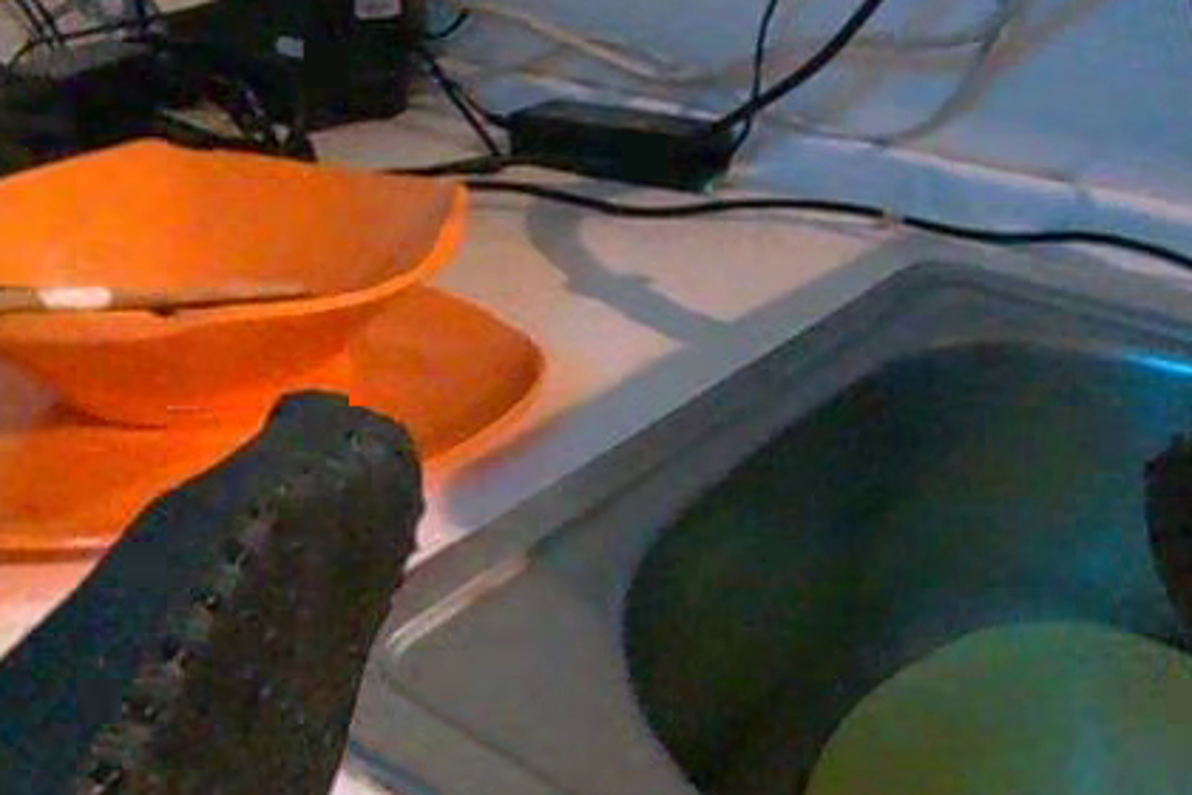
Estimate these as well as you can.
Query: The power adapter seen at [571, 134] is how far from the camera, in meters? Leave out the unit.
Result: 0.663
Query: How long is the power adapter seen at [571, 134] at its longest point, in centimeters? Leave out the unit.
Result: 14.0
